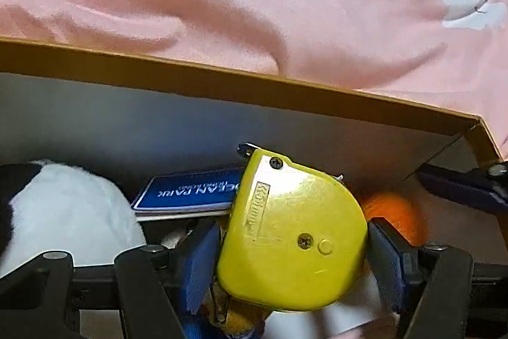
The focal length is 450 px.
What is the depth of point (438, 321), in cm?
7.1
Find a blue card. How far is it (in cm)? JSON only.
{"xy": [189, 193], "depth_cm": 17.6}
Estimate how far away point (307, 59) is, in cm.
30.8
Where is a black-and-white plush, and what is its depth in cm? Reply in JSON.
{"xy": [21, 219], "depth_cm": 11.7}
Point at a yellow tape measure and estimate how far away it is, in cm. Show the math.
Location: (295, 236)
Edges: (273, 309), (317, 170)
Apparent span = √((317 - 273)² + (309 - 170)²) = 146 px
Physical span ≈ 4.8 cm
Distance from the camera = focal length × physical span / apparent span = 450 × 4.8 / 146 = 14.8 cm
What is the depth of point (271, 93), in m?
0.162
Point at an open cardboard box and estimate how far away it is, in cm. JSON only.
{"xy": [153, 74], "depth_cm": 14.0}
